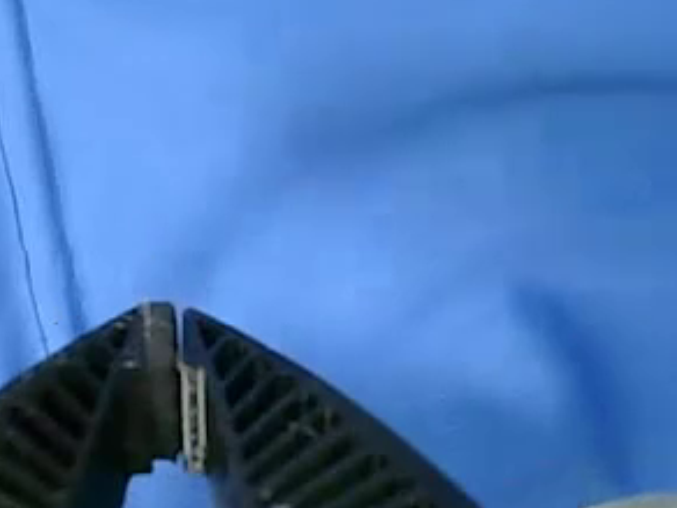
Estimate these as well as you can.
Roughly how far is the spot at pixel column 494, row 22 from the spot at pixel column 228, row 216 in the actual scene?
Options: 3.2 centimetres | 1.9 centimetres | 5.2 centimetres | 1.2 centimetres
5.2 centimetres

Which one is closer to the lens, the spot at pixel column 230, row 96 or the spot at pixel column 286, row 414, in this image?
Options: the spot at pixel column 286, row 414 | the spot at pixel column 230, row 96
the spot at pixel column 286, row 414

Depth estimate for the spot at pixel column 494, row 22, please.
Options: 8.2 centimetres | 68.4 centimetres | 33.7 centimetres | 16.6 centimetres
16.6 centimetres

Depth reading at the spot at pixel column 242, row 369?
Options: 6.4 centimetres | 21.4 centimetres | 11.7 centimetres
11.7 centimetres

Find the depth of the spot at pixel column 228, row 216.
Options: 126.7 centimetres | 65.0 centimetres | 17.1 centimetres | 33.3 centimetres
17.1 centimetres

